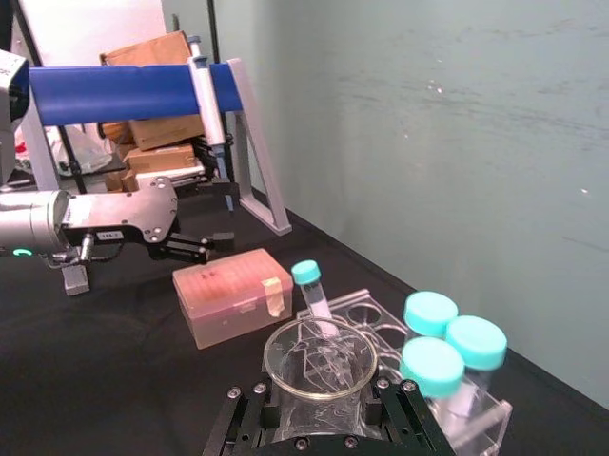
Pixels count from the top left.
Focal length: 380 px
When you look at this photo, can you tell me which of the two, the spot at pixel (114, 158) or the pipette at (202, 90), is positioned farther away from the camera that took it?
spot at pixel (114, 158)
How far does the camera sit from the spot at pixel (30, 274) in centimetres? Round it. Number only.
53
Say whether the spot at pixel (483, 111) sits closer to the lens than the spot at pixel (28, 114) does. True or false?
false
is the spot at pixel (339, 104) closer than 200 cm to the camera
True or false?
true
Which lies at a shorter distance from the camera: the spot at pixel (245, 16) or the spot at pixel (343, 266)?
spot at pixel (343, 266)
